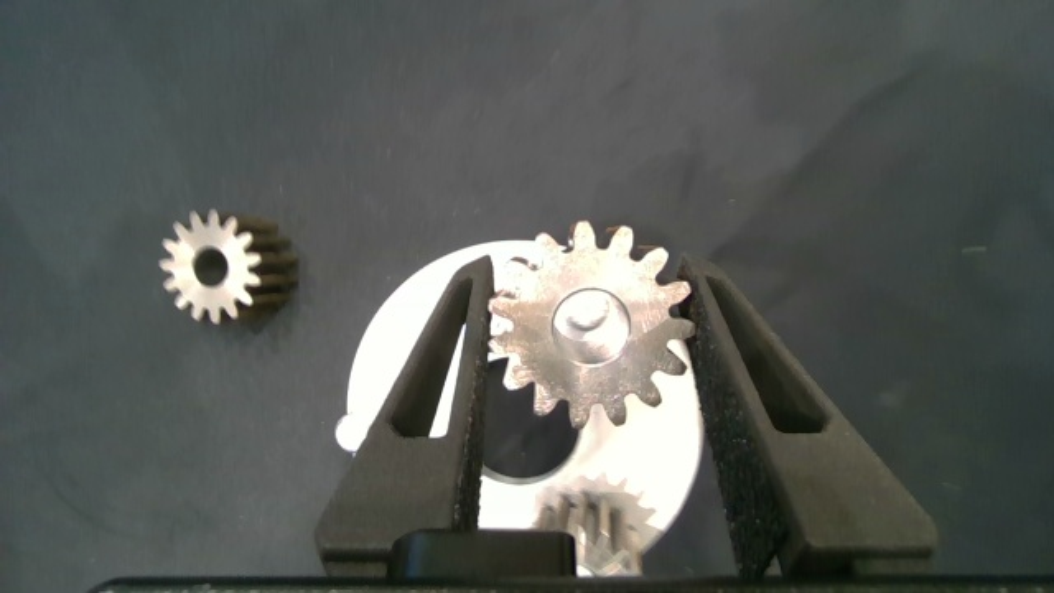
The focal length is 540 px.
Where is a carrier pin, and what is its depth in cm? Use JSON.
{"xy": [587, 313], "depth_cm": 10.9}
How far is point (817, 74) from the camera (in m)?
0.188
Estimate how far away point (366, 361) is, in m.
0.210
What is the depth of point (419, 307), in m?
0.206
